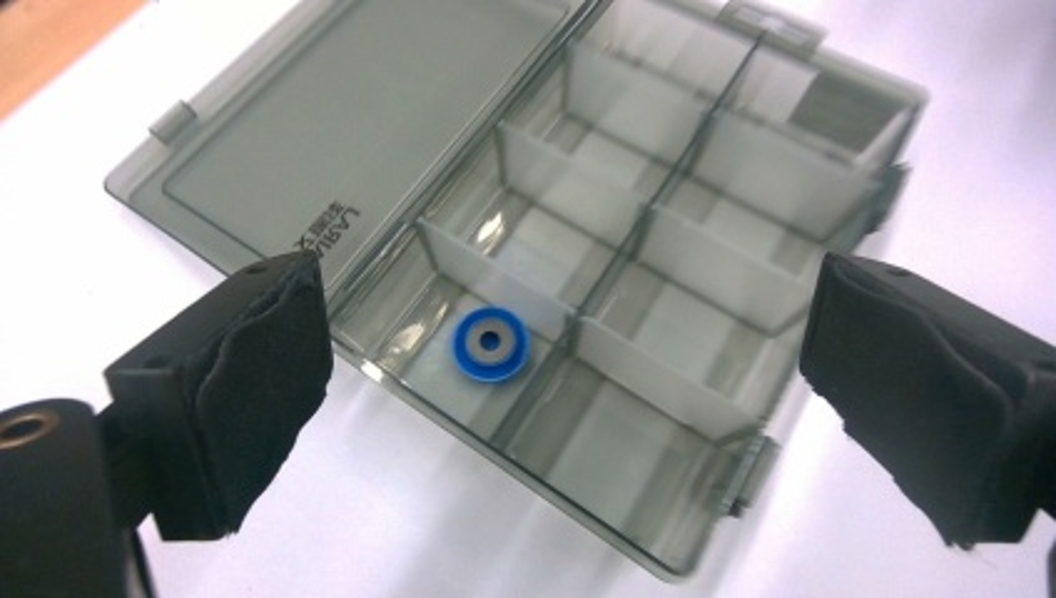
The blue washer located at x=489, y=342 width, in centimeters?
2.8 centimeters
